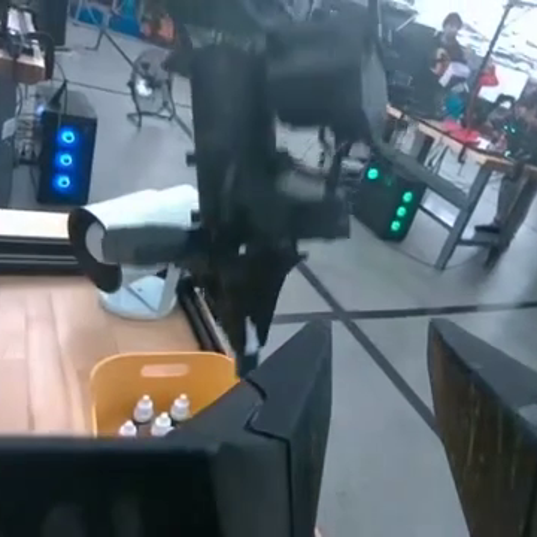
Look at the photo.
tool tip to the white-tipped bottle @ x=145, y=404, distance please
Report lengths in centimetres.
42.6 cm.
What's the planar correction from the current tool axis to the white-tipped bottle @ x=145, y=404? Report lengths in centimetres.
Left 19.6 cm / down 23.8 cm.
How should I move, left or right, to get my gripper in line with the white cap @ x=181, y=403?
Left.
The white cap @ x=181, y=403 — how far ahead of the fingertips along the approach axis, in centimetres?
30.8 cm.
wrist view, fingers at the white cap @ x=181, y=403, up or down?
Down.
